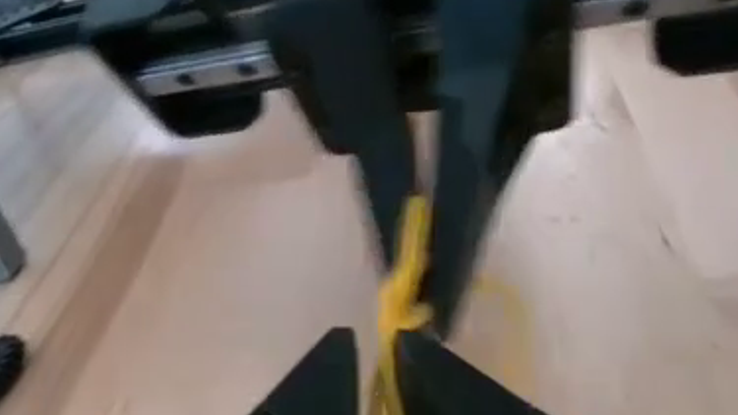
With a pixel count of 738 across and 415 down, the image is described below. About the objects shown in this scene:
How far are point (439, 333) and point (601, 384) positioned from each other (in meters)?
0.069

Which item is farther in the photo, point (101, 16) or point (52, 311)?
point (52, 311)

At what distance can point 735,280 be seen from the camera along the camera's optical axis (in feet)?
0.639

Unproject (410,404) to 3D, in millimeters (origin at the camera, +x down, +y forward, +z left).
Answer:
(28, 90, -6)

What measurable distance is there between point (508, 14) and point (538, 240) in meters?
0.104

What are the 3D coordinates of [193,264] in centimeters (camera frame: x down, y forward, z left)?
(2.3, 25.5, 7.2)

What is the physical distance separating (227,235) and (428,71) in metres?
0.131

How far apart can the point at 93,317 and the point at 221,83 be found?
0.384ft

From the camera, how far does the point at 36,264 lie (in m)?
0.280

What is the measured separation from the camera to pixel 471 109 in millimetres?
141

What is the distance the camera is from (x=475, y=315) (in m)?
0.203

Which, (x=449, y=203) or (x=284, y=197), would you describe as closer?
(x=449, y=203)

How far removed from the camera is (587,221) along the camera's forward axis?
229 mm

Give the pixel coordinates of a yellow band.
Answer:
(396, 315)

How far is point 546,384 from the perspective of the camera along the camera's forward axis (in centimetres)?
17.7

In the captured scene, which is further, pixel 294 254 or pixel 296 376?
pixel 294 254

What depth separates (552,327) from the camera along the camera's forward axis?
19.3 cm

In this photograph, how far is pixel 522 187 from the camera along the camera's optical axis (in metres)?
0.252
